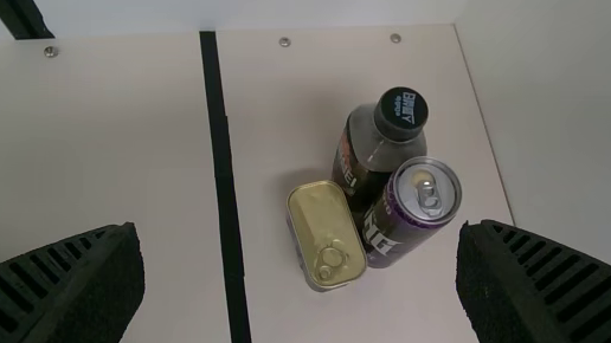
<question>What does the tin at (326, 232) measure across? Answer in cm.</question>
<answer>about 5.8 cm</answer>
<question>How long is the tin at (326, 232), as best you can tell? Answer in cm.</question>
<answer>about 10.2 cm</answer>
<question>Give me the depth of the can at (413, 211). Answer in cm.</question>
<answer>about 34.5 cm</answer>
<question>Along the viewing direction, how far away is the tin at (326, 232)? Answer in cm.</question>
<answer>about 43.5 cm</answer>
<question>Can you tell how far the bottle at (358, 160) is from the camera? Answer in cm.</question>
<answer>about 39.0 cm</answer>
